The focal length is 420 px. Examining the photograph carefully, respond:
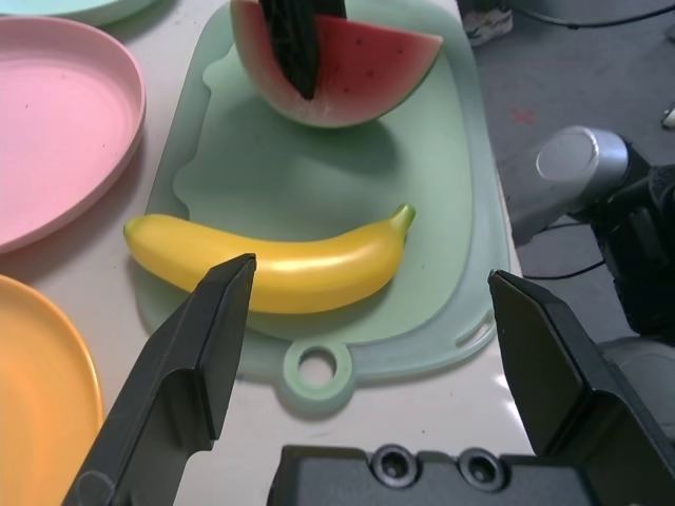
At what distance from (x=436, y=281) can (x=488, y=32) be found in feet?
5.60

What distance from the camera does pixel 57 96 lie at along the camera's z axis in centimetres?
29.6

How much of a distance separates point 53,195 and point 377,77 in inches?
8.24

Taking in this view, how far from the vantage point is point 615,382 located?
77 mm

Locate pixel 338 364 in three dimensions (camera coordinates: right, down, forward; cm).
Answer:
(0.1, 5.5, 21.0)

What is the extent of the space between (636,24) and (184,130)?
6.720 ft

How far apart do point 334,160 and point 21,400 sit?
8.42 inches

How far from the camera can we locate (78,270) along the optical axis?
0.24 meters

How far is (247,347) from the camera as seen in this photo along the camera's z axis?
21.7 cm

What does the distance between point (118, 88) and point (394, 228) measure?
22.7 centimetres

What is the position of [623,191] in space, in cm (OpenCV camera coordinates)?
(28.8, -6.5, 41.4)

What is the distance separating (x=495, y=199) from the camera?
26.0 centimetres

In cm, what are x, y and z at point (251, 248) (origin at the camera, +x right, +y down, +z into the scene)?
(-4.2, -0.4, 20.5)

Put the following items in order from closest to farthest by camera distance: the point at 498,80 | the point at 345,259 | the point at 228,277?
the point at 228,277
the point at 345,259
the point at 498,80

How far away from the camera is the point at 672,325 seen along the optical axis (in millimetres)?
378

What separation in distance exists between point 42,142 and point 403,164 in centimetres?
24.0

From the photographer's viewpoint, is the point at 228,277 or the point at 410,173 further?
the point at 410,173

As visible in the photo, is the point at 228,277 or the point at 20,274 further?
the point at 20,274

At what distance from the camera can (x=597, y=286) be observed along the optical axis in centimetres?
110.1

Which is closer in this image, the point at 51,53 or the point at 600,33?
the point at 51,53

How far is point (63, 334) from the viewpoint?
20.4cm

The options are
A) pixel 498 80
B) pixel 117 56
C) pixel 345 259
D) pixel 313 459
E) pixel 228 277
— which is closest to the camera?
pixel 313 459

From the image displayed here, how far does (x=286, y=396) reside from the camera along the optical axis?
0.681ft
